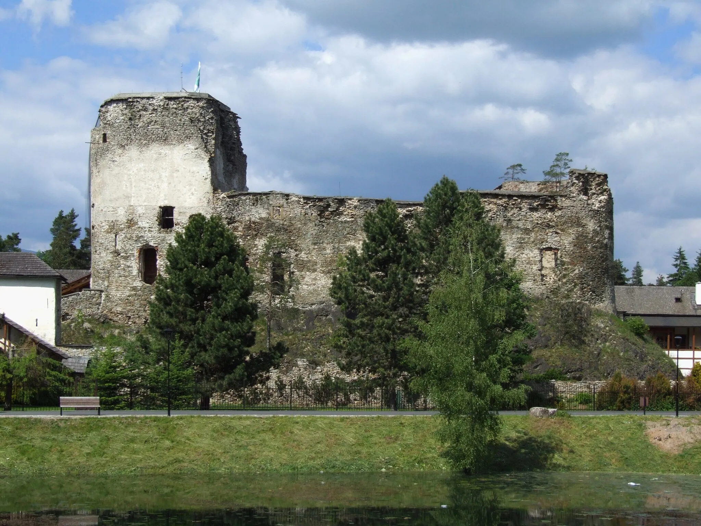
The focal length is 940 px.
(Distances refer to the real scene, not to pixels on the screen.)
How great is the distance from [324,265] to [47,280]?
13.1m

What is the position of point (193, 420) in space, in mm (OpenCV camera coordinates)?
(-4927, 4927, 29375)

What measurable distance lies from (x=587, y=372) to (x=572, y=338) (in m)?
2.52

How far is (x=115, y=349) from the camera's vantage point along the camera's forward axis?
40969 mm

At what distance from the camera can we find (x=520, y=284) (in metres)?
46.4

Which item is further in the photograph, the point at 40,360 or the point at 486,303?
the point at 40,360

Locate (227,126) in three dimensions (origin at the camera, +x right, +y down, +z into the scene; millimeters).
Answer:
(-6456, -7139, 49094)

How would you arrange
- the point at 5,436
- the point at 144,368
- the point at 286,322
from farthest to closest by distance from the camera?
the point at 286,322
the point at 144,368
the point at 5,436

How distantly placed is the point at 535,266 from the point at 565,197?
13.1 feet

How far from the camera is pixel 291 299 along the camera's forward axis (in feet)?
149

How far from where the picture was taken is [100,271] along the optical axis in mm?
47156

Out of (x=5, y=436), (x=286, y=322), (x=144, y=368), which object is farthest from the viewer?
(x=286, y=322)

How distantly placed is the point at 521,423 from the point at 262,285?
18193 millimetres

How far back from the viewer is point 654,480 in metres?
26.7

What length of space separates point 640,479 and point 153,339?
59.7 feet

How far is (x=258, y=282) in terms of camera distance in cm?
4566

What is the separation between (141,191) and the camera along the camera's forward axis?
47062mm

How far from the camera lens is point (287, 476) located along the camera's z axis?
86.7 feet

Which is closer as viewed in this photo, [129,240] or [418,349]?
[418,349]

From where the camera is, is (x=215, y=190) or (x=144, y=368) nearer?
(x=144, y=368)

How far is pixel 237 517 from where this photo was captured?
20.8m

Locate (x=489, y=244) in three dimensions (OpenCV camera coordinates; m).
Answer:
(5.60, -0.75, 37.75)

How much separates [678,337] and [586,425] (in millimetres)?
9021
